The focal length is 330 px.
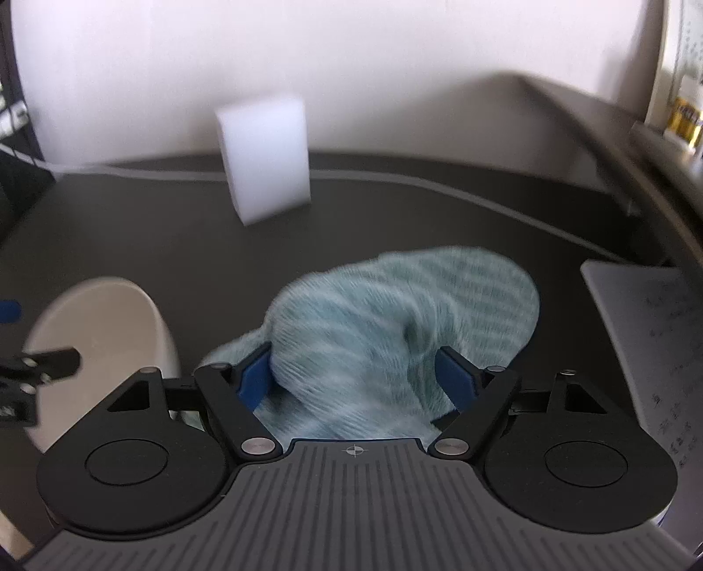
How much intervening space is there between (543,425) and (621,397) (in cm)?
13.6

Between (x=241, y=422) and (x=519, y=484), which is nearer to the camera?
(x=519, y=484)

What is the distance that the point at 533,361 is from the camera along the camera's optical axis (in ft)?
0.492

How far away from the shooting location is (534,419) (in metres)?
0.065

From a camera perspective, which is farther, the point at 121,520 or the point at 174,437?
the point at 174,437

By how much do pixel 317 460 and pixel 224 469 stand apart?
19mm

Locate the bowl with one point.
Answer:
(105, 330)

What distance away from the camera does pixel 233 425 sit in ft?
0.221

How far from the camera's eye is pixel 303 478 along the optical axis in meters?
0.052

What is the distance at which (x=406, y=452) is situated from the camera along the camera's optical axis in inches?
2.37

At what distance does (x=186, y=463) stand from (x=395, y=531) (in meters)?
0.041

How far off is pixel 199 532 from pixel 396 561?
0.099ft

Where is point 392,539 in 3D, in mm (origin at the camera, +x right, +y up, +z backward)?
(5, -37, -39)

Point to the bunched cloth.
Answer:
(395, 316)

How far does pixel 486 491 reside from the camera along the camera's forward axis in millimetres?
47

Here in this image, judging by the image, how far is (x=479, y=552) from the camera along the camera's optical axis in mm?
34

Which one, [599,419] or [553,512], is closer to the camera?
[553,512]

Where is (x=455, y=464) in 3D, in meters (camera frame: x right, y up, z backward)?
(0.019, -0.033, -0.055)

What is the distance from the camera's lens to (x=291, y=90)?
10.46 inches
